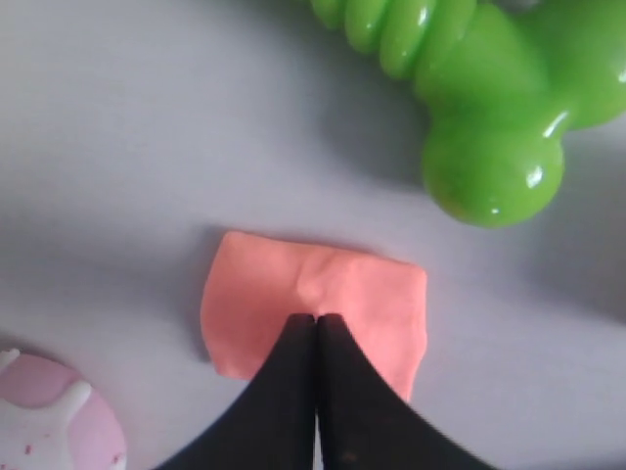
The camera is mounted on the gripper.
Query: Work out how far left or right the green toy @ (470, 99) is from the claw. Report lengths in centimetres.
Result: Probably 3.3 centimeters to the right.
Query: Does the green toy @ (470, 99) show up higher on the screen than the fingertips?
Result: Yes.
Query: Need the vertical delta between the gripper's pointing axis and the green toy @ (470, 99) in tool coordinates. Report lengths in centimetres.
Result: That's 6.1 centimeters up, gripper frame.
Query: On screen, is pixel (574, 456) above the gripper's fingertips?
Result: No.
